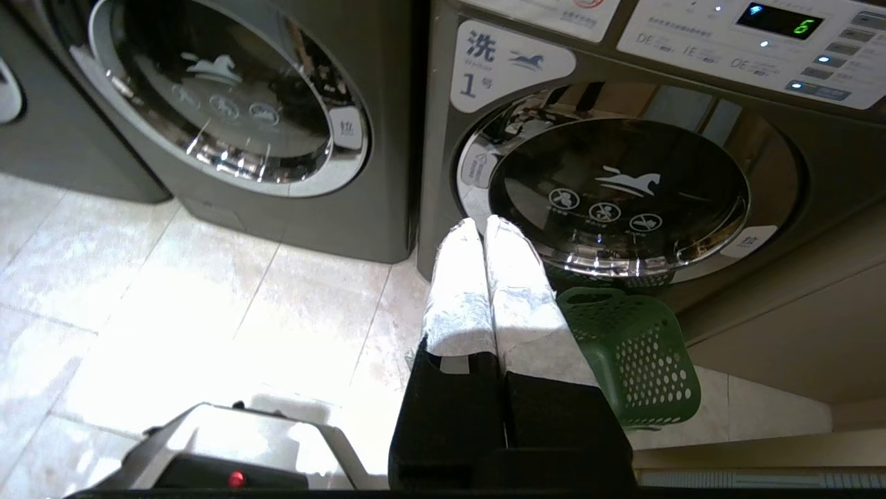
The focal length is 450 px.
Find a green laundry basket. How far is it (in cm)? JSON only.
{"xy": [634, 353], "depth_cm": 112.6}
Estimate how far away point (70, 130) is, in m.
1.030
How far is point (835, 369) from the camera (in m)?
1.087
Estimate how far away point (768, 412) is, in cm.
122.8
